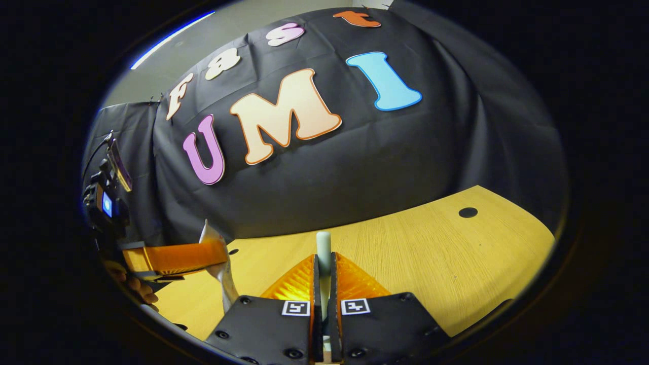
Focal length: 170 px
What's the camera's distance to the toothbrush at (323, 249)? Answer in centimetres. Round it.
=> 13 centimetres.
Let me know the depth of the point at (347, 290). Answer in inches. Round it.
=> Maybe 3 inches.
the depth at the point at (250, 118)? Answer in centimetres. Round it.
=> Close to 51 centimetres.
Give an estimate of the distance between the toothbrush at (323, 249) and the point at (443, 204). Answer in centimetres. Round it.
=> They're about 40 centimetres apart.
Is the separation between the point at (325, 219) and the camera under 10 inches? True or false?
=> False
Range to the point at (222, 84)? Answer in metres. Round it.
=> It's roughly 0.48 metres from the lens.
